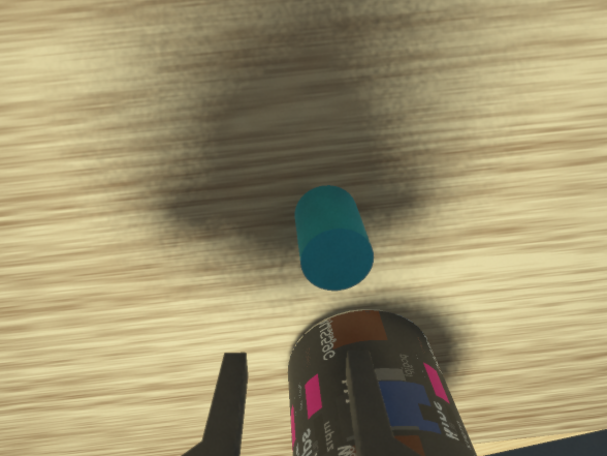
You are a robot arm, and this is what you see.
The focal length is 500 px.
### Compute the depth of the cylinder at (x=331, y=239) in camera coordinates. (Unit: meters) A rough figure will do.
approximately 0.18 meters

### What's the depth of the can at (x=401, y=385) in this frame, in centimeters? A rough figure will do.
approximately 20 centimeters

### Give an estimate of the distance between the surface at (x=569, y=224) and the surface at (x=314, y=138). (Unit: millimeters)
approximately 125 millimeters

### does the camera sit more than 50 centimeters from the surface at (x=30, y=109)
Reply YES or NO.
NO

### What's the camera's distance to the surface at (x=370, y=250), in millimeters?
approximately 181 millimeters

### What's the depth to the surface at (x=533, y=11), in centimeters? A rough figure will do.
approximately 18 centimeters

